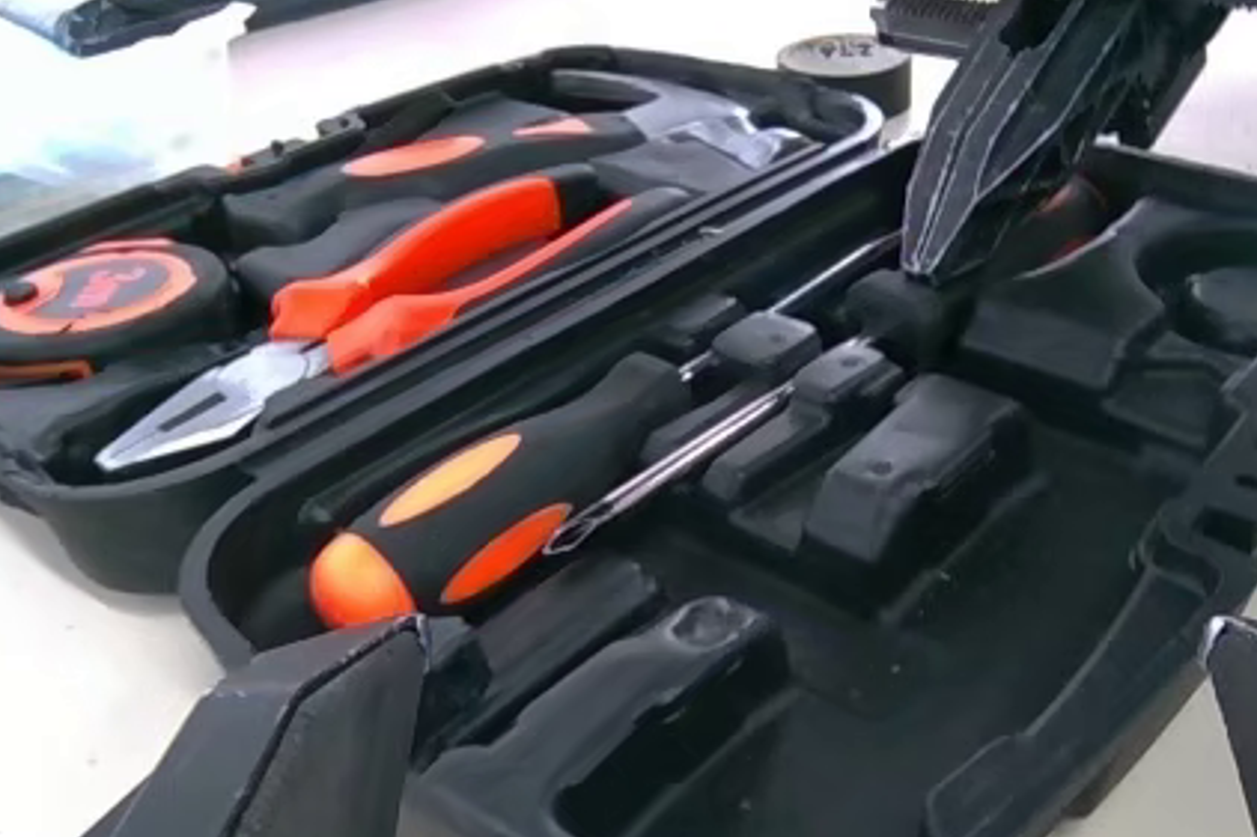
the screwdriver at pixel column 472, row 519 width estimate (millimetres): 22
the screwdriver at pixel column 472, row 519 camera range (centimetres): 20.1
